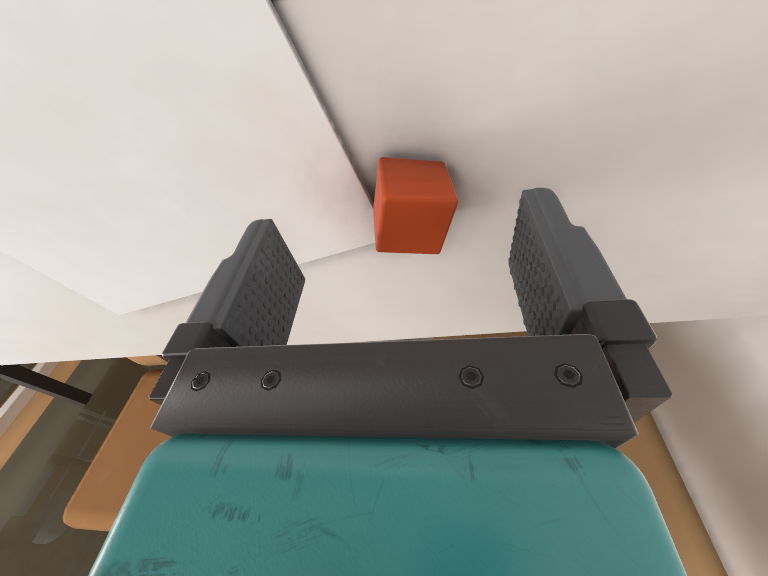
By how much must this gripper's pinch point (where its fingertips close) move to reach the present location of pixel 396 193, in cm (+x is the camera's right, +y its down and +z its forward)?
(0.1, -2.1, 0.2)

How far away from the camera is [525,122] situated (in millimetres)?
139

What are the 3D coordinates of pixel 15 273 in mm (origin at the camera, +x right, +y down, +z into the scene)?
(-300, -12, 250)

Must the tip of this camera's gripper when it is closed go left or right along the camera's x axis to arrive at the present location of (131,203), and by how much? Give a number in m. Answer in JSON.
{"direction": "left", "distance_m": 0.152}

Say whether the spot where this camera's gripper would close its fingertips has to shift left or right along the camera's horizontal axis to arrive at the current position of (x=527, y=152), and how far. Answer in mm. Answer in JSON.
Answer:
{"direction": "right", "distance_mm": 65}

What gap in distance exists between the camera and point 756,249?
18.6 centimetres

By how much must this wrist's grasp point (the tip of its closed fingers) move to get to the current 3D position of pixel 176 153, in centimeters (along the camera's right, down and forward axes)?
(-10.9, -4.8, 2.5)

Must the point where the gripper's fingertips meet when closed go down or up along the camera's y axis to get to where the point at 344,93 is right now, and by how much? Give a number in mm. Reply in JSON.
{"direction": "up", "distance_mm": 65}

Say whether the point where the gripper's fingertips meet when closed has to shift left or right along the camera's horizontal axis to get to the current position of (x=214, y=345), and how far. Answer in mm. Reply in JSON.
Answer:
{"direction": "left", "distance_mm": 55}

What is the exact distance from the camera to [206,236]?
0.646 ft

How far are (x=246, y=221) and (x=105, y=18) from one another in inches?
3.77

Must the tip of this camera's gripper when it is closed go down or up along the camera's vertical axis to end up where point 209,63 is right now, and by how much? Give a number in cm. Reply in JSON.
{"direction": "up", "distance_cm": 7.1}

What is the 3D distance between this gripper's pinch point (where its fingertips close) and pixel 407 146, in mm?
54

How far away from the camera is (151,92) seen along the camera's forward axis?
0.134 metres

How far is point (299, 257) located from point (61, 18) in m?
0.138

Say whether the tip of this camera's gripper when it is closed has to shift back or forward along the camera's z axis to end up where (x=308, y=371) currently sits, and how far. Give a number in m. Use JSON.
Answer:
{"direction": "back", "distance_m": 0.062}

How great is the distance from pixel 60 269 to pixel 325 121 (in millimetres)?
239

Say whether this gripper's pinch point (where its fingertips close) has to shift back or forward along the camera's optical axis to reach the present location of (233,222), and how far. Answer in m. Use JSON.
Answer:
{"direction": "forward", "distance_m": 0.057}

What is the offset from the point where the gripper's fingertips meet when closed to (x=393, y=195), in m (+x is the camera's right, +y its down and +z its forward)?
(-0.001, -0.020, 0.001)

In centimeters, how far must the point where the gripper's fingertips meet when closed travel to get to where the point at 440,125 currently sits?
6.1
